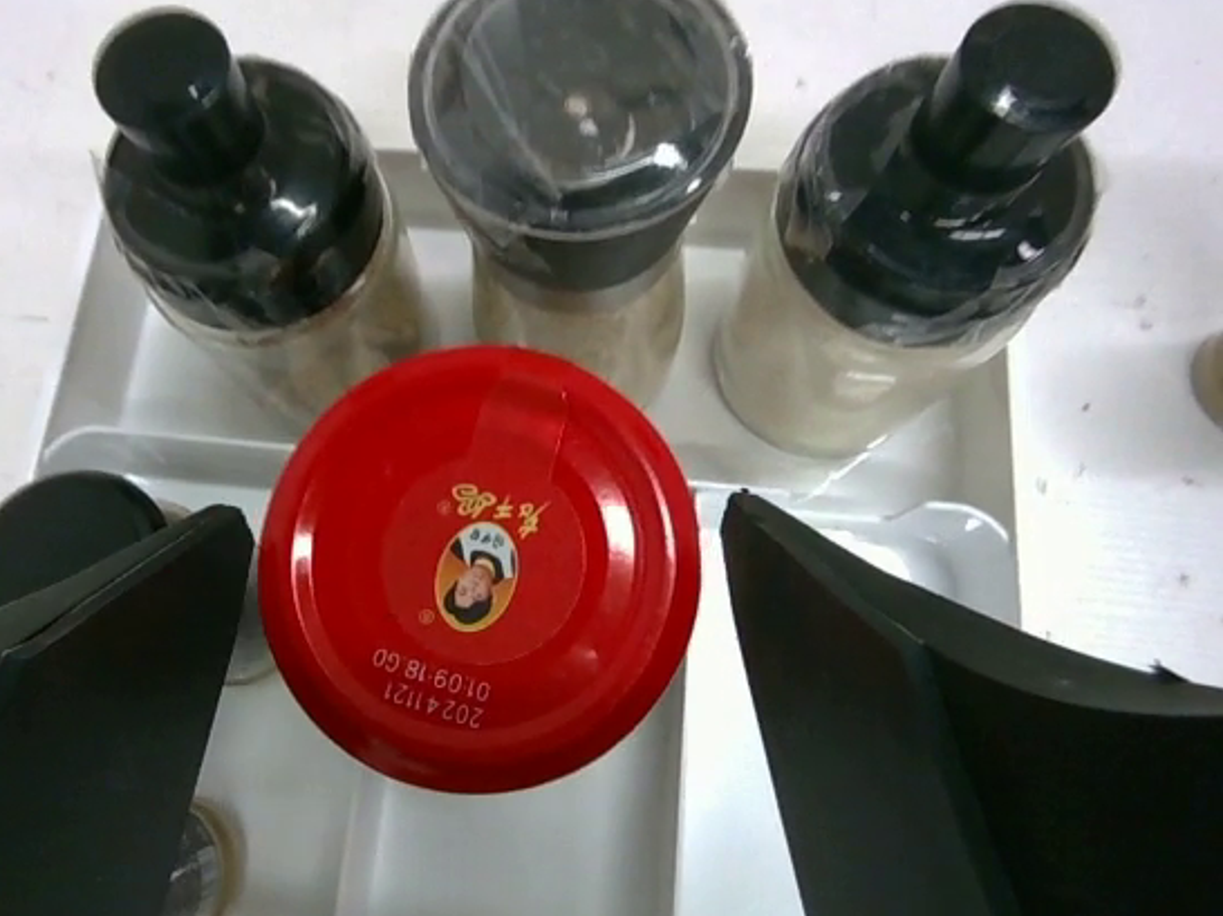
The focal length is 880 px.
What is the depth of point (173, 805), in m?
0.117
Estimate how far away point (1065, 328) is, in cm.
27.7
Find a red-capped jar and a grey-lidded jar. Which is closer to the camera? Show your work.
Red-capped jar: pixel (480, 543), depth ≈ 12.9 cm
Grey-lidded jar: pixel (581, 79), depth ≈ 15.7 cm
Compare the depths: 12.9 < 15.7
Closer: red-capped jar
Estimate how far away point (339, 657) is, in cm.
12.5
